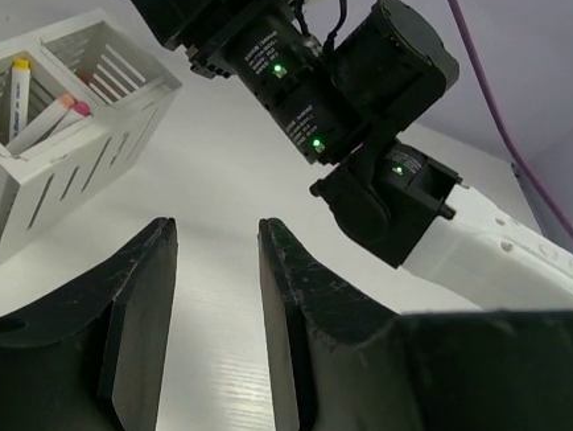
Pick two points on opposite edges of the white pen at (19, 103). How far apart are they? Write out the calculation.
Real span ~ 6.1 cm
Endpoints: (18, 135), (21, 59)
Span in pixels = sqrt((21 - 18)**2 + (135 - 59)**2) = 76 px
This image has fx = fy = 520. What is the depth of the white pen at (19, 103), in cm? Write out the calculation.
Distance = focal length * real span / span in pixels = 520 * 6.1 / 76 = 41.7 cm
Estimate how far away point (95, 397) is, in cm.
7.1
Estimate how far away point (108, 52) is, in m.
0.477
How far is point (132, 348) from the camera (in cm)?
9.4
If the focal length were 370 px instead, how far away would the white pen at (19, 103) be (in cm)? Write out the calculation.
Distance = focal length * real span / span in pixels = 370 * 6.1 / 76 = 29.7 cm
